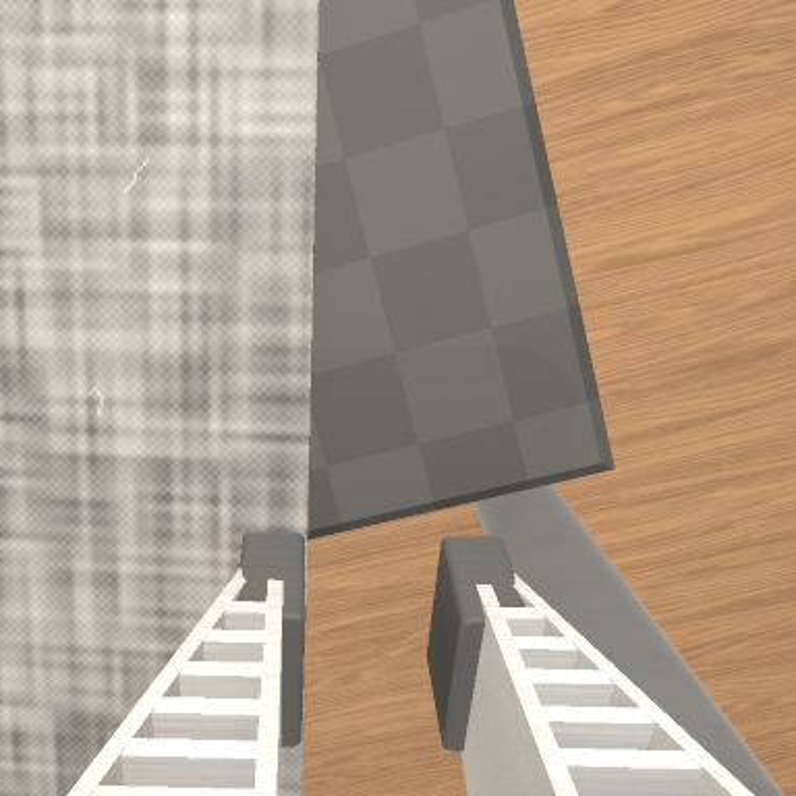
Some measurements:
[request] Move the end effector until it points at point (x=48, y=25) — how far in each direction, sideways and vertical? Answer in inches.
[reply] 1.6in left and 2.5in up to line up with point (x=48, y=25).
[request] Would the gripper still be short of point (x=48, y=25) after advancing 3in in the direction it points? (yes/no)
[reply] no
